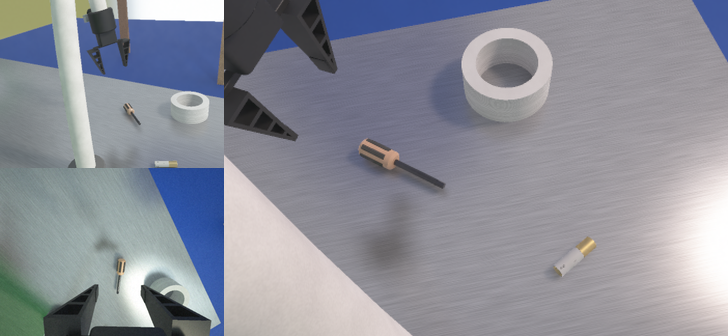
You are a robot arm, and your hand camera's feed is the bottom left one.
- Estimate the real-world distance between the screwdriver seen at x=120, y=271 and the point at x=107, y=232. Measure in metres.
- 0.118 m
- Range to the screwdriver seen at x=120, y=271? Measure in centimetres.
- 28.2 cm
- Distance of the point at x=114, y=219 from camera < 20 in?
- yes
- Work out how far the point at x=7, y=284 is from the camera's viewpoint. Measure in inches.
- 11.2 in
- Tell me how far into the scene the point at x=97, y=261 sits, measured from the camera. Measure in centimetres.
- 29.4 cm
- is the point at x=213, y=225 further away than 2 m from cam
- no
